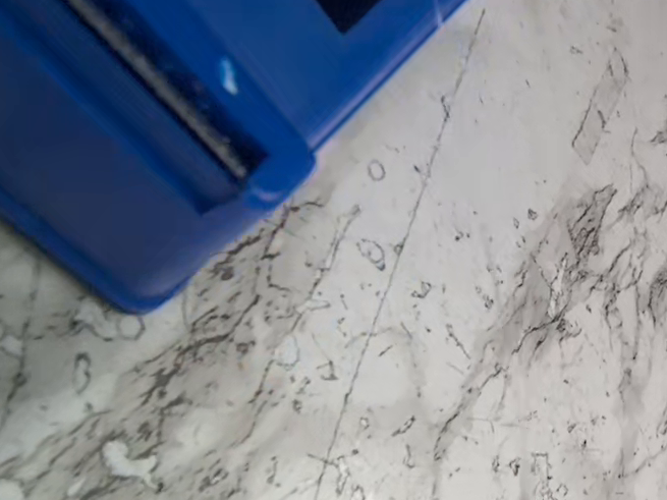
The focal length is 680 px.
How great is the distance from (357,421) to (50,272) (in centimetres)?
7.5

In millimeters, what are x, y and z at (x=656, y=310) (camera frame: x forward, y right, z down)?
(270, 138, 24)

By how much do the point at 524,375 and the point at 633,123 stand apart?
12.2 centimetres

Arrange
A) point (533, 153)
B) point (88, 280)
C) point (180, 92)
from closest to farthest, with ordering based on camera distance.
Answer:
point (180, 92)
point (88, 280)
point (533, 153)

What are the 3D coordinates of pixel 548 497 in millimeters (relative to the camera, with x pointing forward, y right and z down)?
(221, 73, 80)

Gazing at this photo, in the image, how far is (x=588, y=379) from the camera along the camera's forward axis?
23.9cm

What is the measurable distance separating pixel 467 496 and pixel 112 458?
9.9 centimetres

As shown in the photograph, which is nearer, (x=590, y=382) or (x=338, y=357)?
(x=338, y=357)

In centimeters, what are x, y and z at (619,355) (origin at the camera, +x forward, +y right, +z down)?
(25.2, 11.2, 4.0)

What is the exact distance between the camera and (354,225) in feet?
0.626

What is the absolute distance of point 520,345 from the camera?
0.221 m

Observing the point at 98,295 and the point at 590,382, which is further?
the point at 590,382

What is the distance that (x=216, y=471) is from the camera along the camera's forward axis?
163 mm

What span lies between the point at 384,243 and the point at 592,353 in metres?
0.101

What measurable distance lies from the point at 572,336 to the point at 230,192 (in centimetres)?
15.9

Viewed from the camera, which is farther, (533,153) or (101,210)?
(533,153)

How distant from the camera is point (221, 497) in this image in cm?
16.3

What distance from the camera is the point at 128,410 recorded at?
156 millimetres

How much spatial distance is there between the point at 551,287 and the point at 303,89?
14.2 cm

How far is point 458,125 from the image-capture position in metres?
0.216

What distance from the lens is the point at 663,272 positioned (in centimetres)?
27.6

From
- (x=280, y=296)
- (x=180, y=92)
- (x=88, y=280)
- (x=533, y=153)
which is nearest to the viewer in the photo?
(x=180, y=92)

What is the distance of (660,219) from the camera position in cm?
27.9
